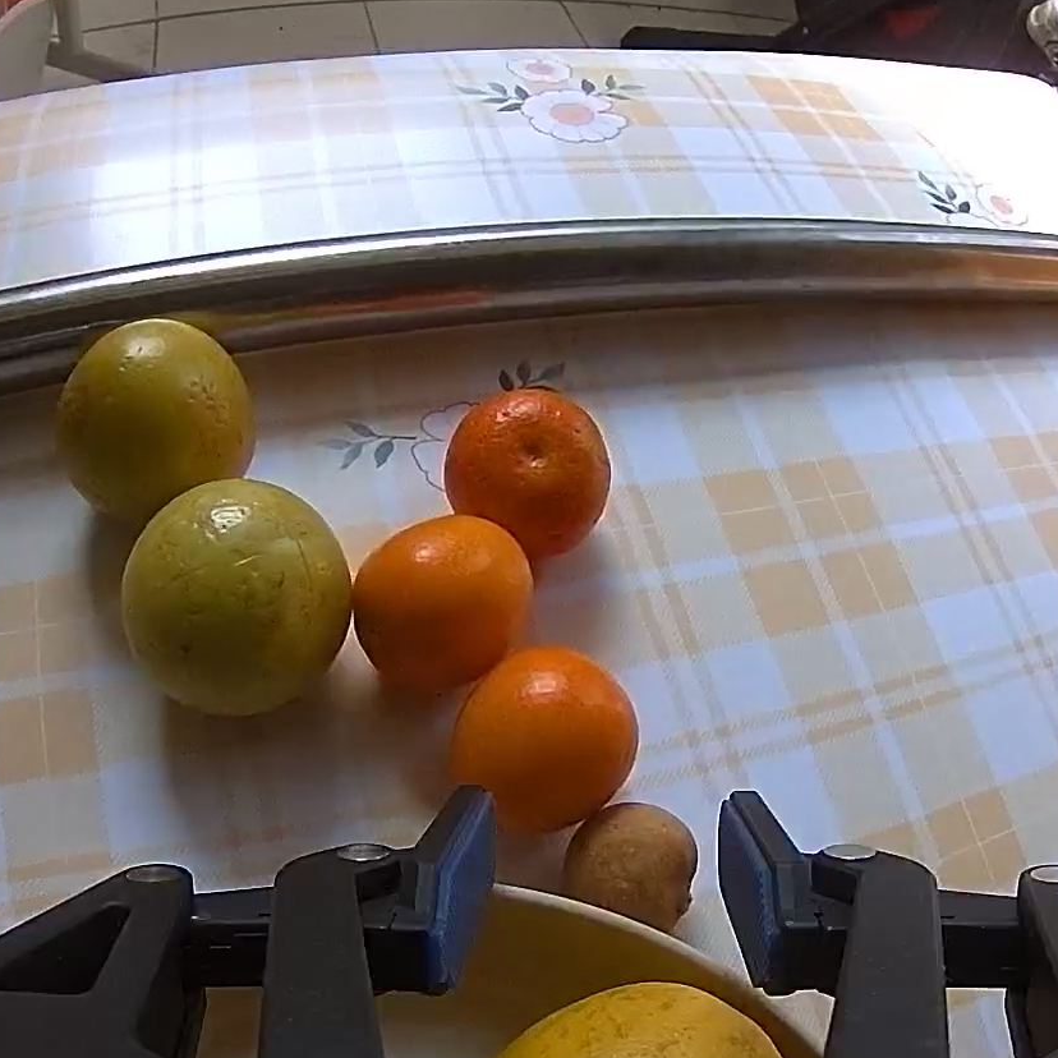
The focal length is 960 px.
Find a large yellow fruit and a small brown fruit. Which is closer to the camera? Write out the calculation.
Large yellow fruit: at (622, 1031), depth ≈ 14.2 cm
Small brown fruit: at (630, 859), depth ≈ 18.1 cm
Depths: 14.2 < 18.1
Answer: large yellow fruit
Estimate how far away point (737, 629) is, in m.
0.241
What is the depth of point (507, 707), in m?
0.185
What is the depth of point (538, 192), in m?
0.304
